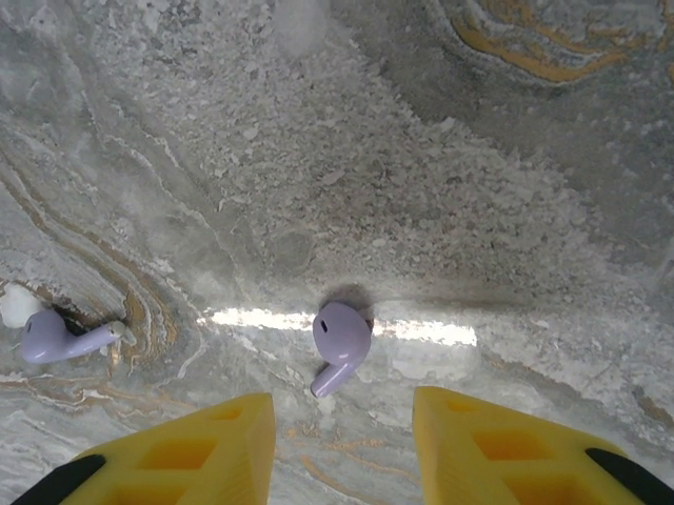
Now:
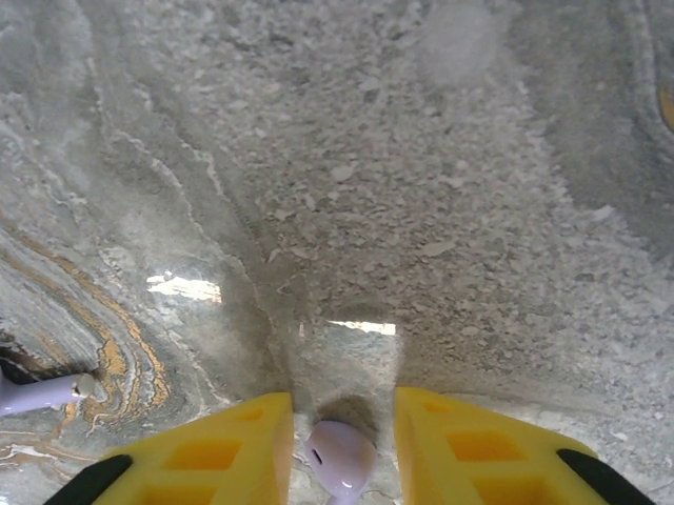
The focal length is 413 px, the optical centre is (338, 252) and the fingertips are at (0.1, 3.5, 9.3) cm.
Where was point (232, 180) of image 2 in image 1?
[182, 154]
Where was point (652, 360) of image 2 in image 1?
[540, 245]
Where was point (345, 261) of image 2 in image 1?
[271, 200]
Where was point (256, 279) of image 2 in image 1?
[214, 226]
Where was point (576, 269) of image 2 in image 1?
[444, 174]
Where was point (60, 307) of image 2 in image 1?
[94, 271]
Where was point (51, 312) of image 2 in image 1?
[89, 276]
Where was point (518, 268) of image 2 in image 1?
[398, 182]
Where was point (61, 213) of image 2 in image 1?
[84, 199]
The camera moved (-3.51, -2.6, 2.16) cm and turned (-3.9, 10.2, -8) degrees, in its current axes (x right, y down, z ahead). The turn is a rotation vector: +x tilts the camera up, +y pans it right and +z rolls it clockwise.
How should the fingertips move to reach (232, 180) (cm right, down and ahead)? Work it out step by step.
In image 1: (182, 154)
Lens distortion: small
Corrected for the turn = (182, 154) rotated by (3.9, -10.2, 8) degrees = (106, 85)
Parallax in x = 106 - 232 = -126 px
Pixels from centre = 106 - 338 = -232 px
Depth = (focal length · move right - pixels from centre · move ahead) / parallax = (413 · (-3.51) - (-232) · 2.16) / (-126) = (-1449.63 - (-501.12)) / (-126) = -948.51 / (-126) = 7.5 cm
Right of the camera = (x - centre x) · depth / focal length = (232 - 338) · 7.5 / 413 = -1.9 cm
Down from the camera = (y - centre y) · depth / focal length = (180 - 252) · 7.5 / 413 = -1.3 cm
From the fingertips = (right, down, depth) - fingertips = (-1.9, -1.3, 7.5) - (0.1, 3.5, 9.3) = (-2.0, -4.8, -1.8) cm
Between the fingers? no
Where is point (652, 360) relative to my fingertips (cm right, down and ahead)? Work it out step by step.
In image 1: (540, 245)
Lens distortion: small
Corrected for the turn = (540, 245) rotated by (3.9, -10.2, 8) degrees = (457, 240)
Parallax in x = 457 - 652 = -195 px
Pixels from centre = 457 - 338 = 119 px
Depth = (focal length · move right - pixels from centre · move ahead) / parallax = (413 · (-3.51) - 119 · 2.16) / (-195) = (-1449.63 - 257.04) / (-195) = -1706.67 / (-195) = 8.8 cm
Right of the camera = (x - centre x) · depth / focal length = (652 - 338) · 8.8 / 413 = 6.7 cm
Down from the camera = (y - centre y) · depth / focal length = (360 - 252) · 8.8 / 413 = 2.3 cm
From the fingertips = (right, down, depth) - fingertips = (6.7, 2.3, 8.8) - (0.1, 3.5, 9.3) = (6.6, -1.2, -0.5) cm
Between the fingers? no
